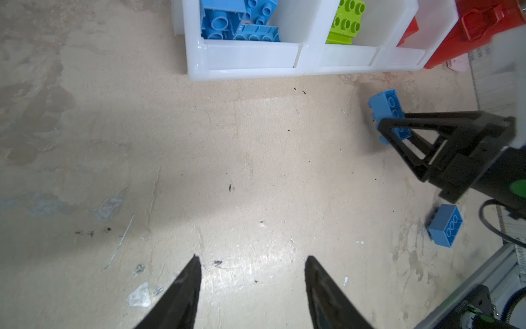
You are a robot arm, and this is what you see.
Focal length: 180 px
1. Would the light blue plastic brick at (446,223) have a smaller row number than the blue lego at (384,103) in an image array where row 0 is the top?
no
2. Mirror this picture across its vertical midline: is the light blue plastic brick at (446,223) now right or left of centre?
left
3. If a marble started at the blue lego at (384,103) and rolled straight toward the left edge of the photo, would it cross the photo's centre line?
yes
